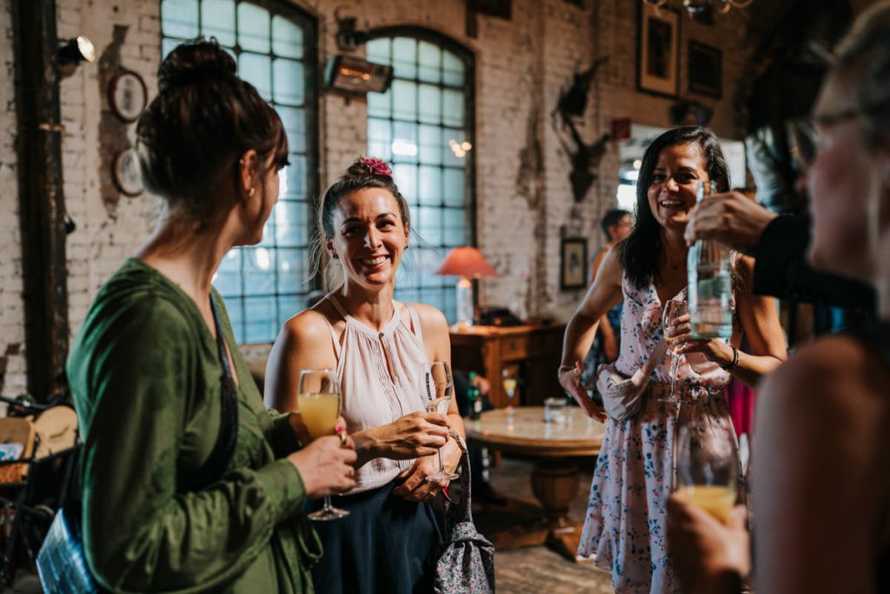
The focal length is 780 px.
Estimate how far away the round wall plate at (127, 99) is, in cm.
471.9
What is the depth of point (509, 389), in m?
5.133
